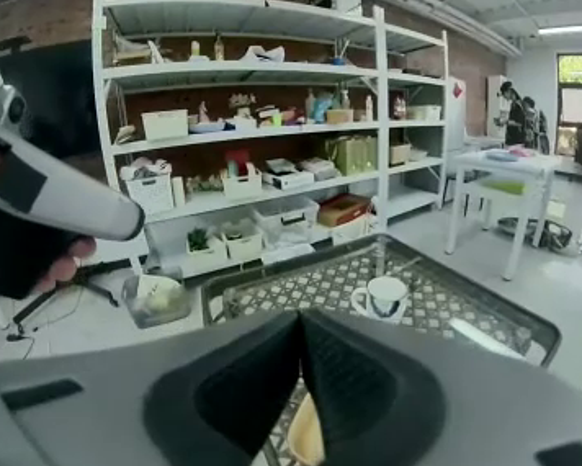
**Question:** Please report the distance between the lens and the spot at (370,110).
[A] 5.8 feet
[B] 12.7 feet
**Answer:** A

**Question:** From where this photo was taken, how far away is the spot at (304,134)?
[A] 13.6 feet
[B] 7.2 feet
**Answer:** B

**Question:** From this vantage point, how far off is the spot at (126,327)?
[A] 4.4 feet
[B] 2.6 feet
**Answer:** A

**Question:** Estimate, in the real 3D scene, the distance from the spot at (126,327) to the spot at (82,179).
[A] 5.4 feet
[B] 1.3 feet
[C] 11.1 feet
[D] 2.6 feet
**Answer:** A

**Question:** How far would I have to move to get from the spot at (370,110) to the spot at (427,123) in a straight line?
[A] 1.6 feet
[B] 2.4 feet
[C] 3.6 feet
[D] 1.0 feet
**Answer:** B

